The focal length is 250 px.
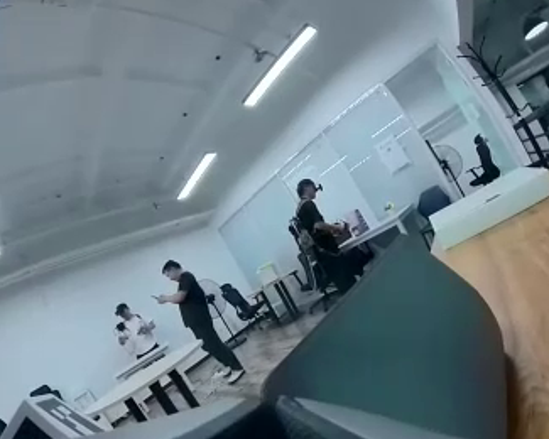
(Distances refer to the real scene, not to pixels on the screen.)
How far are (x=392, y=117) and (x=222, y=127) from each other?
280.7 cm

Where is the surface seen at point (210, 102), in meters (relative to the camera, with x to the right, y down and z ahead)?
(-1.011, -1.917, 4.033)

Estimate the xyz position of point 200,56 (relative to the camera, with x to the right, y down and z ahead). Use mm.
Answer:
(-979, -2253, 3266)

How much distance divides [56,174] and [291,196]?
3.824 m

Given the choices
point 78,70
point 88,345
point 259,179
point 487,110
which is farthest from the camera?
point 259,179

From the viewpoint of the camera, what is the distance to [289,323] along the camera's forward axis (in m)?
3.927

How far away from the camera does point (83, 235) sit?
3970mm

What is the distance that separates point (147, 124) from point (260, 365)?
386.7 cm

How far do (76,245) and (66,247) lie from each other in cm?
18.2

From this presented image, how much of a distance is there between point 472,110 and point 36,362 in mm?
7503

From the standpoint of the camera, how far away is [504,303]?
0.240 m

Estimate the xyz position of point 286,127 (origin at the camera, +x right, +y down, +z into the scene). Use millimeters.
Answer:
(199, -1558, 4337)

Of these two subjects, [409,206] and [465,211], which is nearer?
[465,211]

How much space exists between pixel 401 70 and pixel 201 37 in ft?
8.517

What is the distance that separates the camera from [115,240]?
4210mm

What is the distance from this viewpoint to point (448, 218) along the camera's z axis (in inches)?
23.87

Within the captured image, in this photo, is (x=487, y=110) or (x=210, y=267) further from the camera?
(x=210, y=267)

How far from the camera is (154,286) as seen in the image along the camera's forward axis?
14.474ft

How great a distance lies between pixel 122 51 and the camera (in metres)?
2.549

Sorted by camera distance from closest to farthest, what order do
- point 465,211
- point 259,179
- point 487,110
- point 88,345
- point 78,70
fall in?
point 465,211, point 78,70, point 487,110, point 88,345, point 259,179

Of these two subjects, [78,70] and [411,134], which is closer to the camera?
[78,70]

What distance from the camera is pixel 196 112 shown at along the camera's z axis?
418.0 centimetres

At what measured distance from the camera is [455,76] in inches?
117.33
